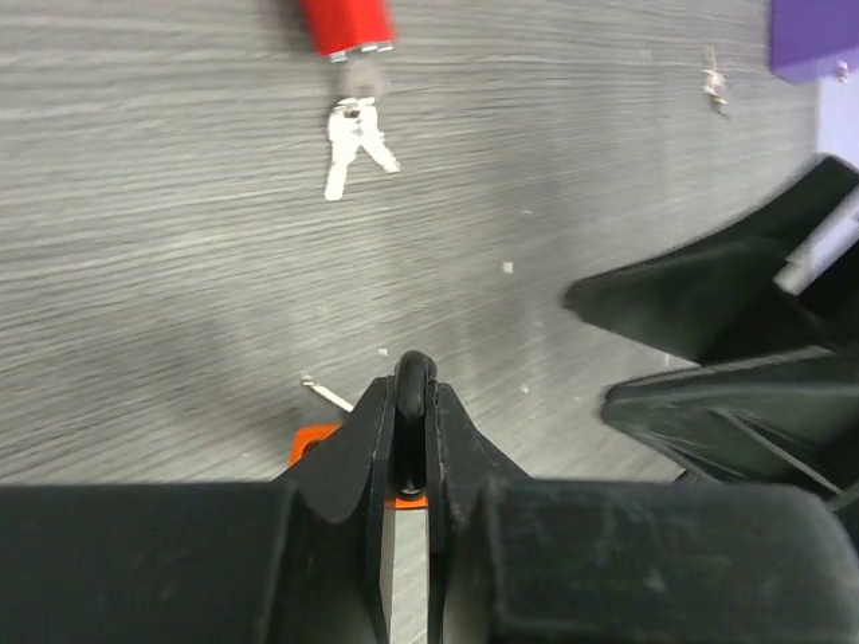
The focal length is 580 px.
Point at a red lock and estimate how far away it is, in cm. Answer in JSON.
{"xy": [352, 27], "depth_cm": 16.7}
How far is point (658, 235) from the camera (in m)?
0.372
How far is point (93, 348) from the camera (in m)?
0.153
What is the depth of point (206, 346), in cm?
17.4
